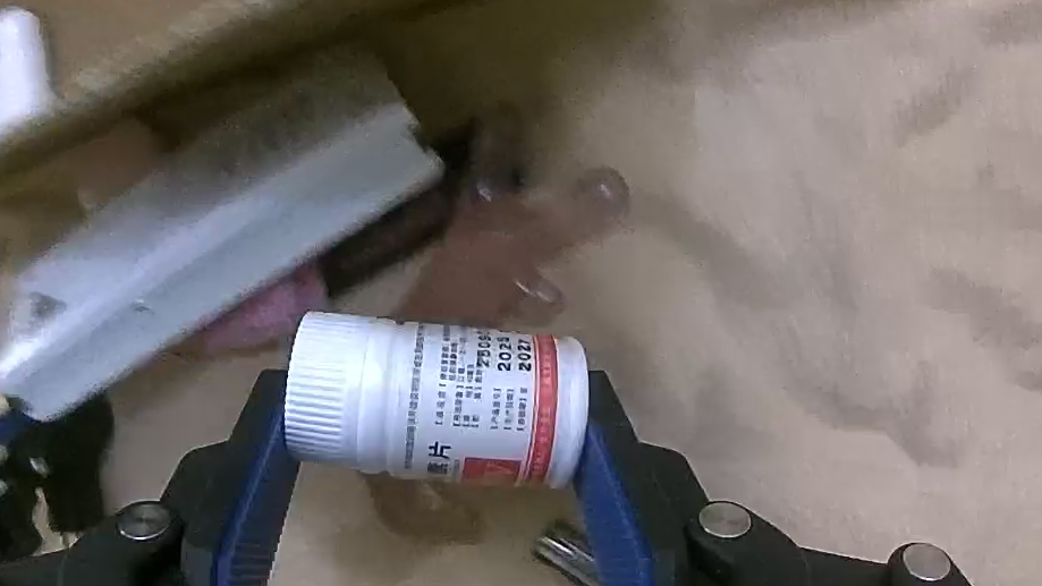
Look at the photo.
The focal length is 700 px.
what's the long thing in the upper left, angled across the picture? It's a long silvery-white box or bar-shaped item with a shiny surface.
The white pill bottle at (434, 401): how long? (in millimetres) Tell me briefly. Probably 47 mm.
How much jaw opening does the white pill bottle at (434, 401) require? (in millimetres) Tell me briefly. Around 25 mm across.
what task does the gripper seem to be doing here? picking up or moving an item
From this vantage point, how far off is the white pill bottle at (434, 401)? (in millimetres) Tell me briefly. Around 103 mm.
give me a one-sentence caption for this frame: A black and blue gripper holds a white pill bottle sideways over a brown surface with other items nearby.
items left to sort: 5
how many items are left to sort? 5 items
